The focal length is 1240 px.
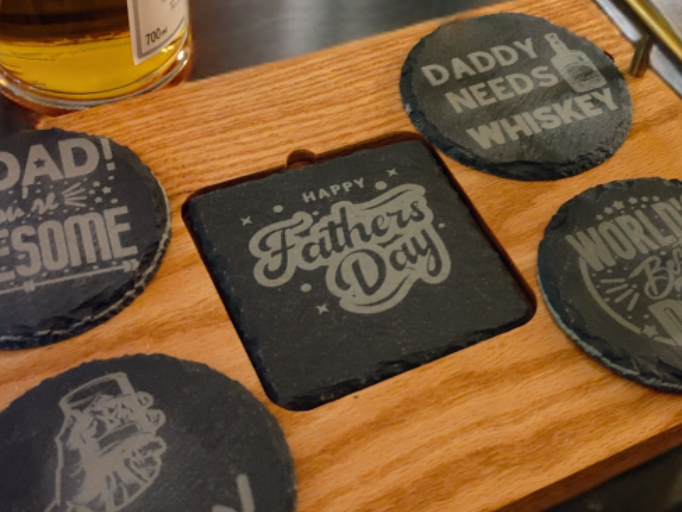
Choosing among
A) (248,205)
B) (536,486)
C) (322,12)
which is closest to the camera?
(536,486)

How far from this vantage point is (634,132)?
0.62 metres

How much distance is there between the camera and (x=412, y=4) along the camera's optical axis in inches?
29.9

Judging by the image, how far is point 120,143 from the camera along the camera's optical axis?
62cm

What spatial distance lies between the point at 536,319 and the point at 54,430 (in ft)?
0.67

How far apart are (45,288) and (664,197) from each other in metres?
0.29

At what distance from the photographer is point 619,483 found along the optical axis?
19.7 inches

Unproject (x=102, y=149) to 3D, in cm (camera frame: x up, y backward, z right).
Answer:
(5, -60, -11)

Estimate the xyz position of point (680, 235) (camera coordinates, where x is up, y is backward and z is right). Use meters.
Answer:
(0.01, -0.56, 0.16)

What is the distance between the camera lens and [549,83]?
0.64 m

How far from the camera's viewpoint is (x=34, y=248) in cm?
56

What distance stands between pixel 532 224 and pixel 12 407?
24 centimetres

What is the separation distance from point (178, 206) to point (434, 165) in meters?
0.12

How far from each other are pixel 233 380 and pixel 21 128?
0.23 meters

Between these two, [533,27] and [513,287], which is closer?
[513,287]

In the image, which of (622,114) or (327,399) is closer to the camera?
(327,399)

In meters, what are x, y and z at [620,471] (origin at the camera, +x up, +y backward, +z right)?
(-0.09, -0.50, 0.11)

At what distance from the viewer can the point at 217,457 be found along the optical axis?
0.49 metres

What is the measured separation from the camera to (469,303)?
1.78ft

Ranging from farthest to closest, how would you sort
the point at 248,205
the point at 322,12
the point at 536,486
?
the point at 322,12 → the point at 248,205 → the point at 536,486

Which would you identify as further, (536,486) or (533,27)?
(533,27)

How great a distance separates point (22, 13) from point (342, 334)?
252 mm

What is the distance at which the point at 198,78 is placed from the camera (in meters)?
0.69
